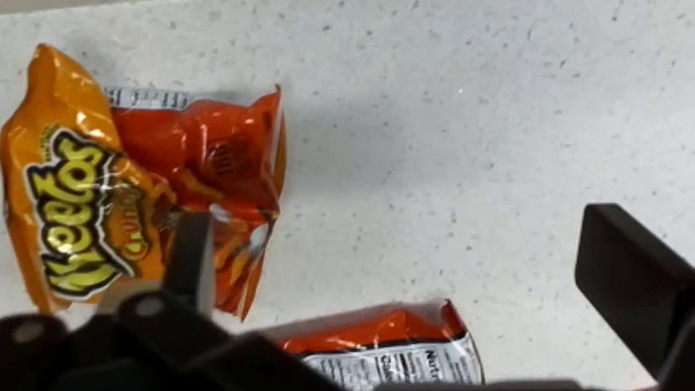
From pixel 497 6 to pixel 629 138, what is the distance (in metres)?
0.085

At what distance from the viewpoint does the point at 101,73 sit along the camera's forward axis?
25.8cm

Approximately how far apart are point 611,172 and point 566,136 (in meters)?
0.029

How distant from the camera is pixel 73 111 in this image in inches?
8.65

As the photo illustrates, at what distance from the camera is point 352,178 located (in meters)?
0.295

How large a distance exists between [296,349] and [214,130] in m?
0.124

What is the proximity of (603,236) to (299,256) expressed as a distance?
0.177 m

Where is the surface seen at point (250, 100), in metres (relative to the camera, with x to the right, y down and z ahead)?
(-0.039, -0.038, 0.271)

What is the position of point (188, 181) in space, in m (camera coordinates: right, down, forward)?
(-0.058, -0.005, 0.246)

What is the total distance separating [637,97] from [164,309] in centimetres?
23.9

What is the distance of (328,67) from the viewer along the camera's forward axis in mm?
267

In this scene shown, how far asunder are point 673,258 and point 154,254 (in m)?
0.173

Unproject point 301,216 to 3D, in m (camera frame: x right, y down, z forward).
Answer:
(-0.021, 0.009, 0.302)

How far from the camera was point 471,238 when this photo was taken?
0.318m

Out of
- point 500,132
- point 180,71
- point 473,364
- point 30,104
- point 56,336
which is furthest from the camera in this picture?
point 473,364

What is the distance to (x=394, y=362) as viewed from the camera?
0.316 meters

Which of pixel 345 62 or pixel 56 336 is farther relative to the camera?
pixel 345 62

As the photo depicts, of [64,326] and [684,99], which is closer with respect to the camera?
[64,326]

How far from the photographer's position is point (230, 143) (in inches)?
9.56

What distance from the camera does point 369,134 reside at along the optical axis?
285 mm

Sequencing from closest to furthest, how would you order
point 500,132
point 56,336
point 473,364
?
point 56,336 < point 500,132 < point 473,364

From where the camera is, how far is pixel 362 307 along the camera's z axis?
332mm
